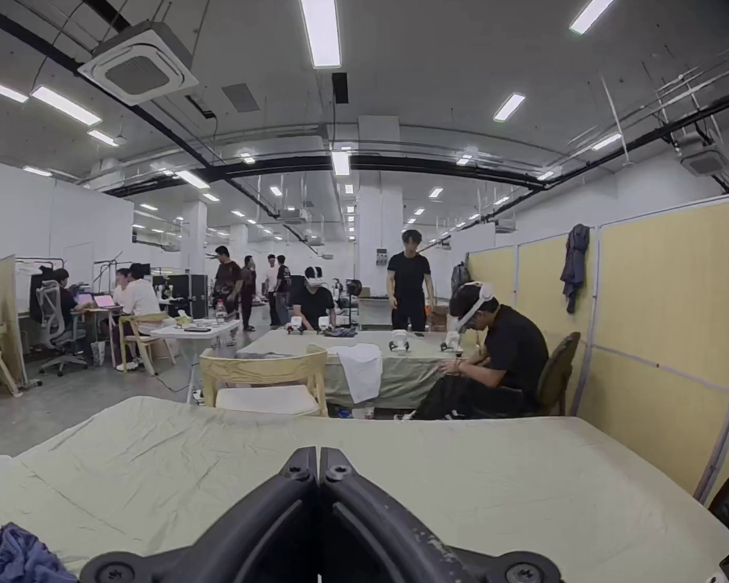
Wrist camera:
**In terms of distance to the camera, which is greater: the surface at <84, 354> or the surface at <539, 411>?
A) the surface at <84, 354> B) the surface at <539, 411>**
A)

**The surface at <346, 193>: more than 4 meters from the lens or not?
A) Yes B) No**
A)

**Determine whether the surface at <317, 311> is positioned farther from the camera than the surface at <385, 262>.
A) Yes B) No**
B)

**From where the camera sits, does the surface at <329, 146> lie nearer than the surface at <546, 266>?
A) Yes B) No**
B)

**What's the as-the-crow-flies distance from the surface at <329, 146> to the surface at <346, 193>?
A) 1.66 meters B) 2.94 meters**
A)

